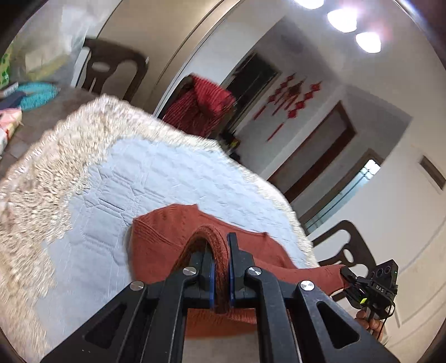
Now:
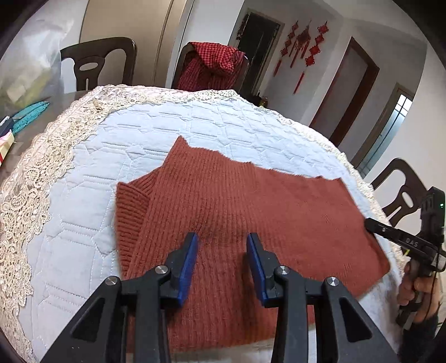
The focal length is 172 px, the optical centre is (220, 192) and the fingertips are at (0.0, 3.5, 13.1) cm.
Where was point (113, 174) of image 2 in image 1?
[122, 204]
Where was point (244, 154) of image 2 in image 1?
[212, 207]
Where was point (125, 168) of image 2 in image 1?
[131, 201]
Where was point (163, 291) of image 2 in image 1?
[189, 293]
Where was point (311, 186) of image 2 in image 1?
[256, 239]
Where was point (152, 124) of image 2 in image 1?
[150, 164]
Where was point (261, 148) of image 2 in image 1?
[225, 204]
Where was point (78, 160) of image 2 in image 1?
[92, 182]
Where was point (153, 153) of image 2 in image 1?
[150, 194]
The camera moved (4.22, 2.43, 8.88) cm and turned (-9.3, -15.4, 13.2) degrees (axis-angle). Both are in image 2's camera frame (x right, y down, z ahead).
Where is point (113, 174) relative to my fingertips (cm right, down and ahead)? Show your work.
In image 1: (122, 204)
Lens distortion: large, but it mostly cancels out here
With the camera's turn undone = (122, 204) rotated by (9.3, 15.4, -13.2) degrees = (178, 191)
Disparity in x = 178 − 113 = 65 px
Pixels from centre = 178 − 220 = -42 px
Depth = (focal length × move right − pixels from centre × move ahead) / disparity = (172 × 4.22 − (-42) × 8.88) / 65 = (725.84 − (-372.96)) / 65 = 1098.8 / 65 = 16.9 cm
Right of the camera ≈ -12.1 cm
Down from the camera ≈ -2.1 cm
Offset = (right, down, depth) − fingertips = (-12.1, -2.1, 16.9) − (0.0, 3.5, 13.1) = (-12.1, -5.6, 3.8) cm
Between the fingers? no
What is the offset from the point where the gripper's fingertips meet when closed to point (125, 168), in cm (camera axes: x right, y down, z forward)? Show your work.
In image 1: (131, 201)
Lens distortion: large, but it mostly cancels out here
With the camera's turn undone = (131, 201) rotated by (9.3, 15.4, -13.2) degrees = (184, 187)
Disparity in x = 184 − 125 = 59 px
Pixels from centre = 184 − 220 = -36 px
Depth = (focal length × move right − pixels from centre × move ahead) / disparity = (172 × 4.22 − (-36) × 8.88) / 59 = (725.84 − (-319.68)) / 59 = 1045.52 / 59 = 17.7 cm
Right of the camera ≈ -10.9 cm
Down from the camera ≈ -2.8 cm
Offset = (right, down, depth) − fingertips = (-10.9, -2.8, 17.7) − (0.0, 3.5, 13.1) = (-10.9, -6.3, 4.6) cm
Between the fingers? no
